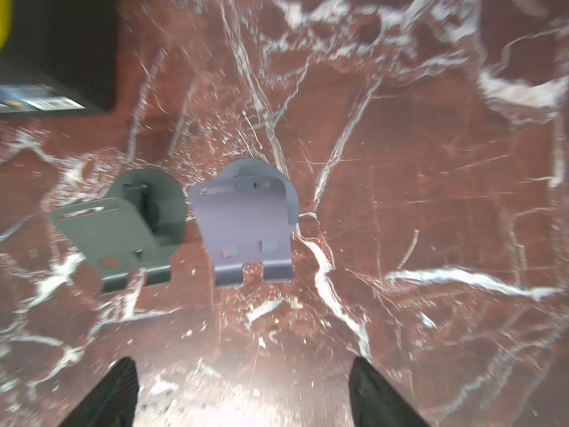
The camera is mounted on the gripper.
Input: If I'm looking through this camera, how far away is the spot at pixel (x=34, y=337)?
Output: 24.3 centimetres.
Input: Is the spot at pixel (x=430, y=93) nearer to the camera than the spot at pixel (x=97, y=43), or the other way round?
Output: The spot at pixel (x=97, y=43).
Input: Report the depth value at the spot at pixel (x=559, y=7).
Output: 27.4 centimetres.
